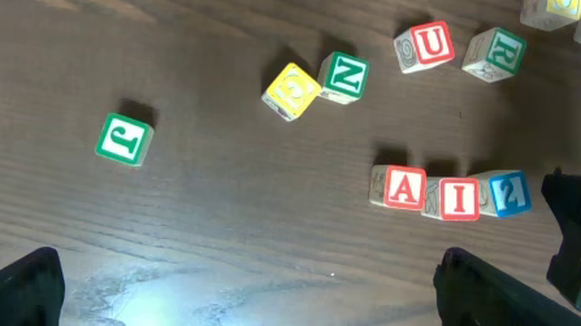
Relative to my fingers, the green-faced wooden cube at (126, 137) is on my left.
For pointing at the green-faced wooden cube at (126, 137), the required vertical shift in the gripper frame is down.
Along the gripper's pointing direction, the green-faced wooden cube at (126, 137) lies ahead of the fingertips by 18.6 cm.
